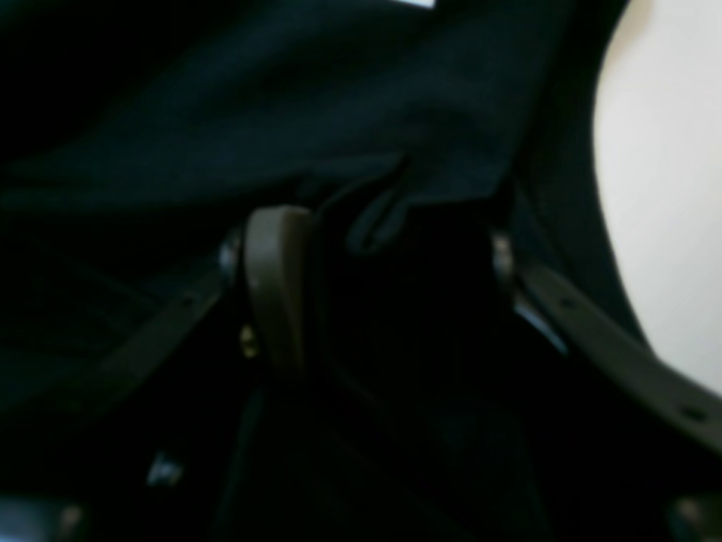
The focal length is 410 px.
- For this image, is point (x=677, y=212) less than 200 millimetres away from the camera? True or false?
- true
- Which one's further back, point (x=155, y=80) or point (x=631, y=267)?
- That would be point (x=155, y=80).
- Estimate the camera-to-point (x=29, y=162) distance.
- Roughly 133 millimetres from the viewpoint.
